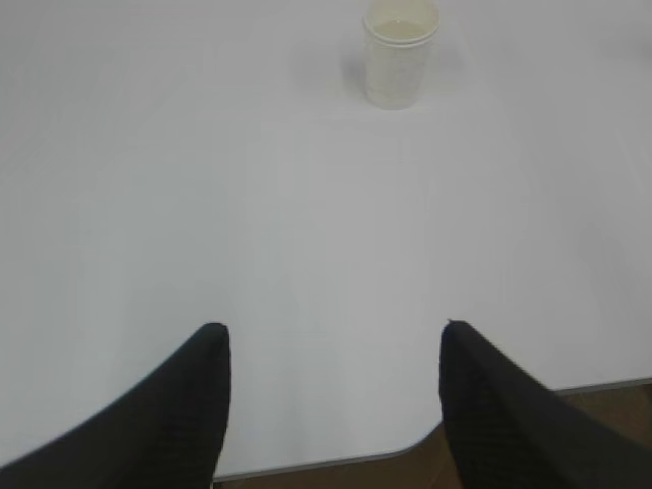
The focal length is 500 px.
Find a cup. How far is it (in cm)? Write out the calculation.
Pixel: (399, 56)
Endpoints: (365, 55), (427, 55)
Apparent span = 427 - 365 = 62 px
Physical span ~ 4.9 cm
Distance = focal length * physical span / apparent span = 500 * 4.9 / 62 = 39.5 cm
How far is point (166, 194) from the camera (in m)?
0.391
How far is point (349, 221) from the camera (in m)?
0.375
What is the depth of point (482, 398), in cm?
9.3
